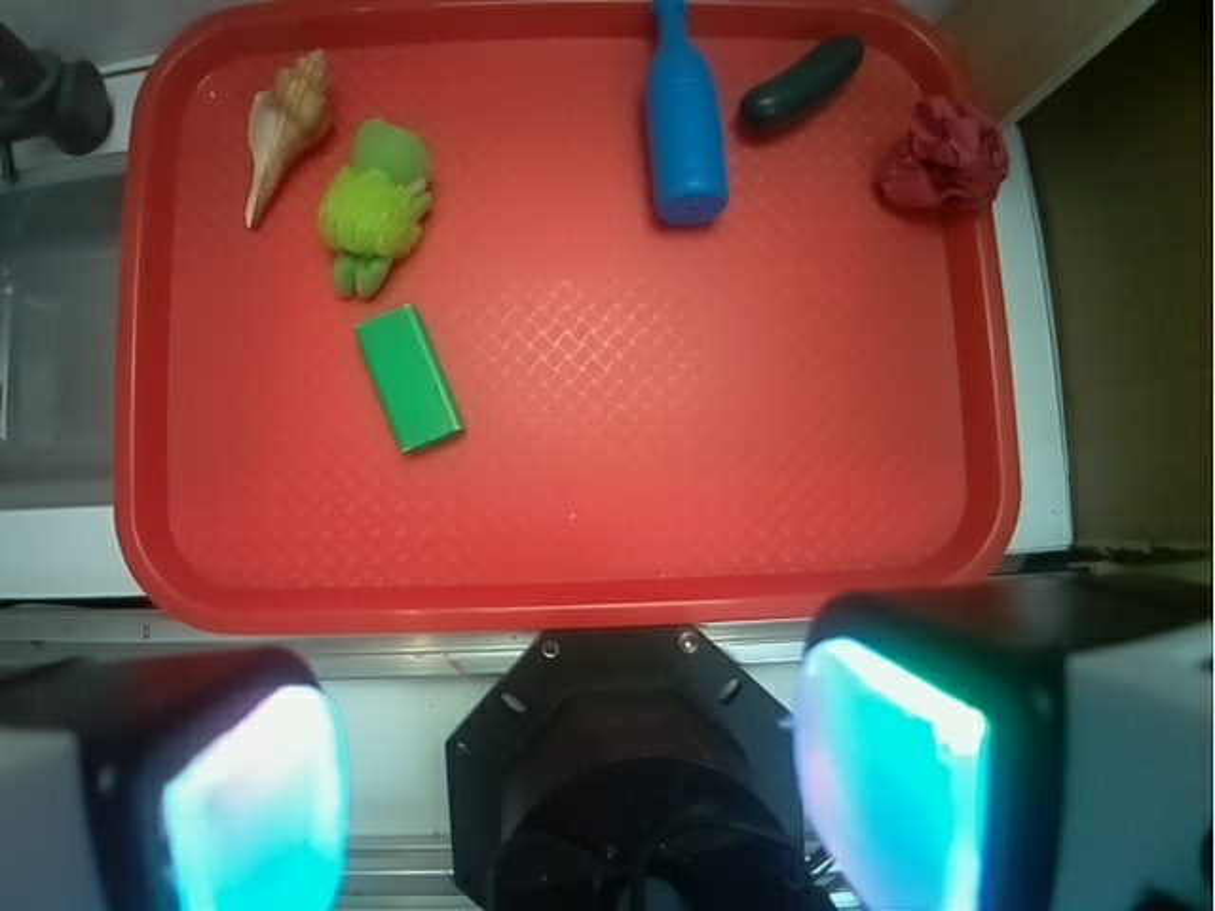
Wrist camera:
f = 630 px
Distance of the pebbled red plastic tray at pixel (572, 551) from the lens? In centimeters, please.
The camera is 28.7 cm from the pebbled red plastic tray at pixel (572, 551).
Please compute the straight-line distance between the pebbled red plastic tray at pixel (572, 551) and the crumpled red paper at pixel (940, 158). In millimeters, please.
Around 240 mm, point to point.
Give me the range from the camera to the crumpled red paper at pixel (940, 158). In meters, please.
0.264 m from the camera.
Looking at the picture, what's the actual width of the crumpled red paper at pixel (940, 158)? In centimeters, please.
The crumpled red paper at pixel (940, 158): about 4.9 cm.
